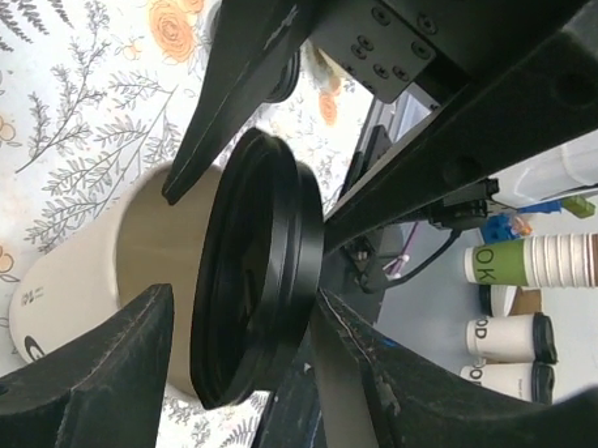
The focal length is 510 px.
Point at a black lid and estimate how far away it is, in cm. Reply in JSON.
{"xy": [541, 323], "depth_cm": 79.3}
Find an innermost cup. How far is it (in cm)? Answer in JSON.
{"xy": [149, 222], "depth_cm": 19.0}
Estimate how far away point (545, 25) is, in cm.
10.8
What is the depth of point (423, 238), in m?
0.715
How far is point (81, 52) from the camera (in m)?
0.286
